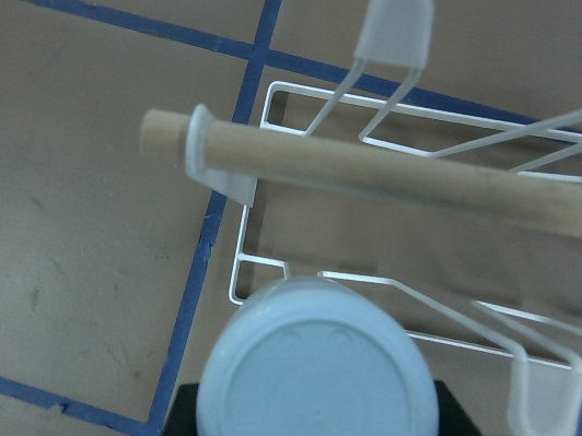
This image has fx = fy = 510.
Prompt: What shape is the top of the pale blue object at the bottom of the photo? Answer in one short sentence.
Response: Its top is round.

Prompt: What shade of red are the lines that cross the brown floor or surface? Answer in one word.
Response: Blue

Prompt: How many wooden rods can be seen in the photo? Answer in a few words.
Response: Just one rod.

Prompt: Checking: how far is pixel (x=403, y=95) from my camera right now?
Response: 0.304 m

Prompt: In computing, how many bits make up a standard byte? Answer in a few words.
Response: Eight bits

